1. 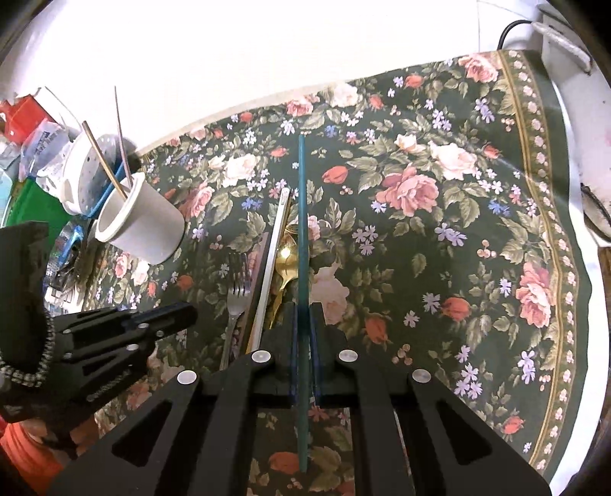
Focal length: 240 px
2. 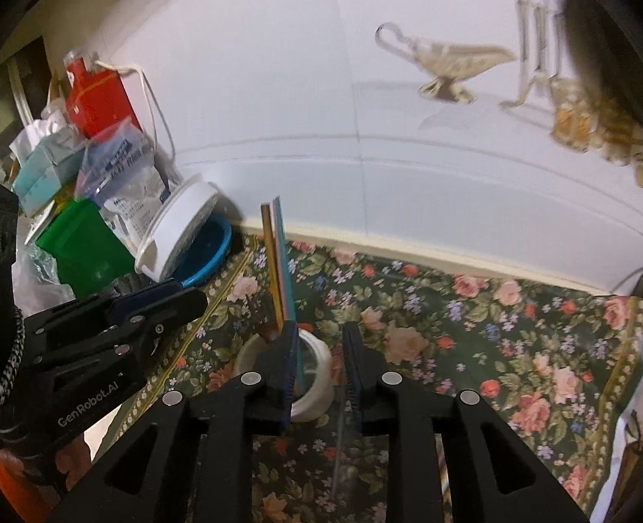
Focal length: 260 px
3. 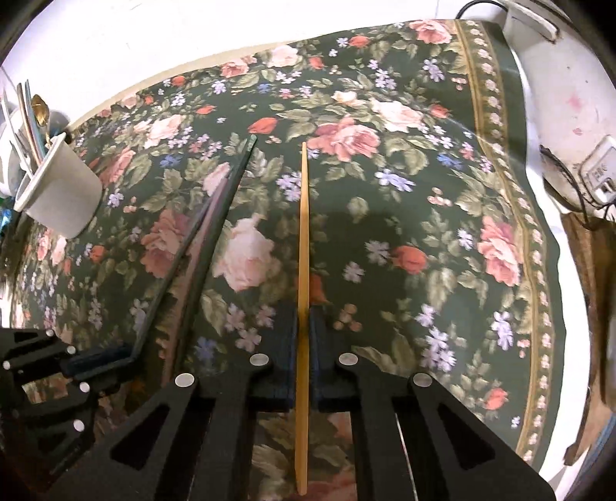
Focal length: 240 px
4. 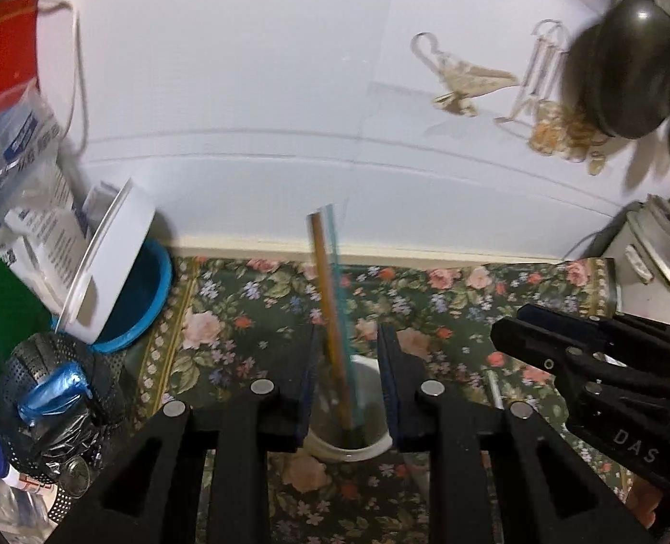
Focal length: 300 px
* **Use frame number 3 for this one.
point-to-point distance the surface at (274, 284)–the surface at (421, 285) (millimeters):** 89
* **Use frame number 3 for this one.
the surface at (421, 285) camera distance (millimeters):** 128
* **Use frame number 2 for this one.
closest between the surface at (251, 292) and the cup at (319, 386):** cup at (319, 386)
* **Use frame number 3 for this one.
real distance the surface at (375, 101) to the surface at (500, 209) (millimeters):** 164
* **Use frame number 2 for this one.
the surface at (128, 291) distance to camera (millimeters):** 375
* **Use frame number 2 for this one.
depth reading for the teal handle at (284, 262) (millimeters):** 228
